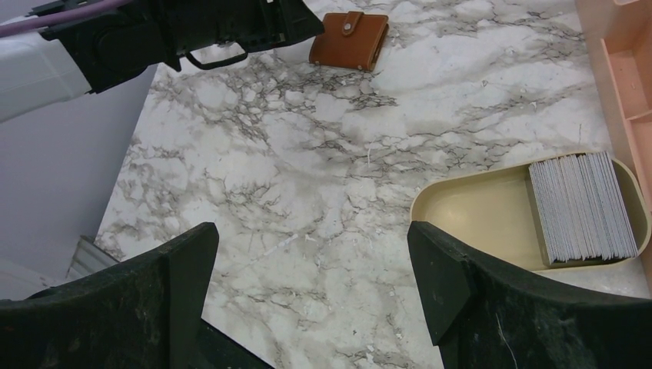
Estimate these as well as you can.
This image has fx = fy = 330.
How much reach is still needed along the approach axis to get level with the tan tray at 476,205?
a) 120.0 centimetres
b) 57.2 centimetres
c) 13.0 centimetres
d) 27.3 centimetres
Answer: c
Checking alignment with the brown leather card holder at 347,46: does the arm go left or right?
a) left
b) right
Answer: b
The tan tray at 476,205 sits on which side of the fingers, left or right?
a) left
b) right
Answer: b
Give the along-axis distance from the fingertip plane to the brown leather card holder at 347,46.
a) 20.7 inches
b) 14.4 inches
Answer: b
